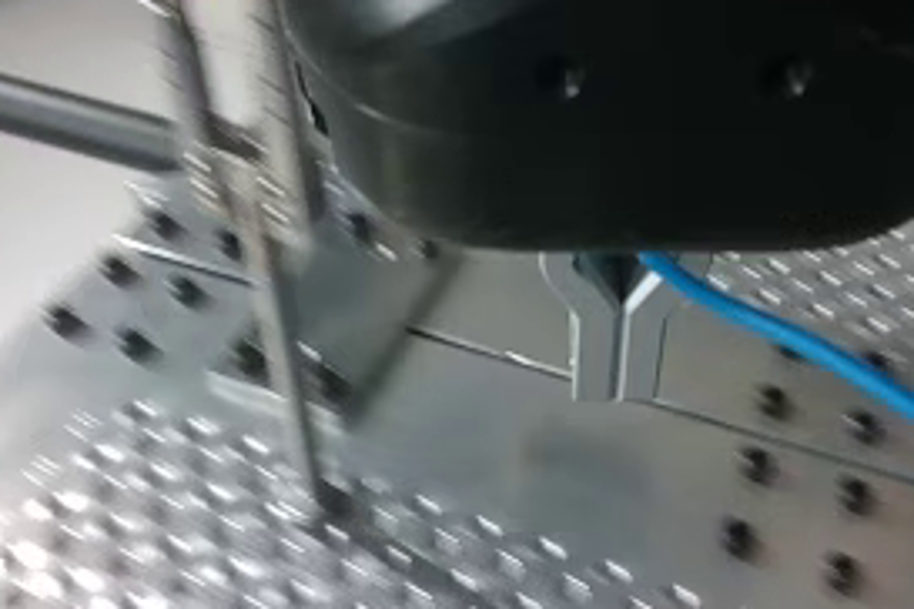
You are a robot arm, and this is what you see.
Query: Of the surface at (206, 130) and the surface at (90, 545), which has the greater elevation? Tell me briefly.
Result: The one that's higher is the surface at (206, 130).
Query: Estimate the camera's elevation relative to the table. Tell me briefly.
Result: The lens's height over the table is 254 mm.
